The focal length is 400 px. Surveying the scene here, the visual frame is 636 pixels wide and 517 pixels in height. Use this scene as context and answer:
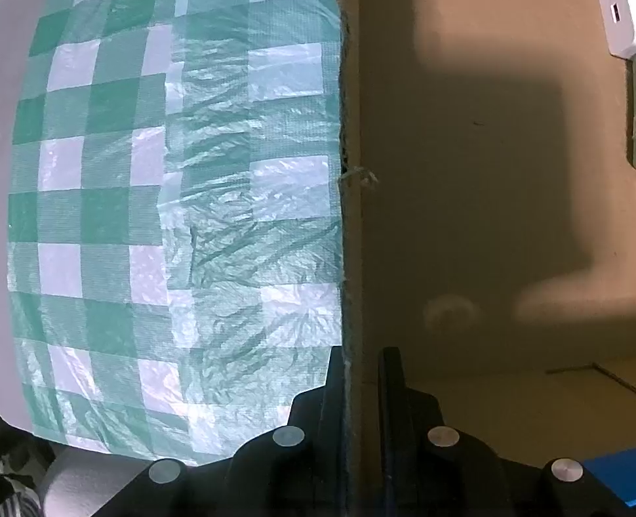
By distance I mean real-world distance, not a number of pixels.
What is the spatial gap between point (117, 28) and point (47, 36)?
6.1 centimetres

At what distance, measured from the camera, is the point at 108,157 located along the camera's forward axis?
0.189 meters

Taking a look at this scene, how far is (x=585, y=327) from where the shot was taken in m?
0.171

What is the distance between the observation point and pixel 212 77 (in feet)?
0.594

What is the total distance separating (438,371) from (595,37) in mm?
201

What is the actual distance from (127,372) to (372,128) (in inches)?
7.02

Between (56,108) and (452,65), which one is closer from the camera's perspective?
(452,65)

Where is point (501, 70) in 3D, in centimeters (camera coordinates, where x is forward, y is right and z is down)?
(16.6, 8.7, -9.2)

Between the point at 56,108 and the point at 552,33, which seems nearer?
the point at 552,33

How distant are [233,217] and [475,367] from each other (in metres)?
0.135

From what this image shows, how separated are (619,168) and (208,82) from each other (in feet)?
0.708

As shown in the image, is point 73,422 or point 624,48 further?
point 73,422

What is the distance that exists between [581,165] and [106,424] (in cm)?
29.8

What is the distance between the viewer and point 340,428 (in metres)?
0.084

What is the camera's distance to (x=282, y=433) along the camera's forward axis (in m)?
0.080

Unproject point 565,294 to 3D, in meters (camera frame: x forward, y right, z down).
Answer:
(0.171, 0.121, 0.019)

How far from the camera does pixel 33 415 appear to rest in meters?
0.207

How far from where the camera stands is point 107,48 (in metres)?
0.184

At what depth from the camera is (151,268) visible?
0.628ft

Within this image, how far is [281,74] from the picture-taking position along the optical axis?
17.8 centimetres

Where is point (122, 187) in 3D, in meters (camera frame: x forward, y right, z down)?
(0.190, -0.103, -0.036)
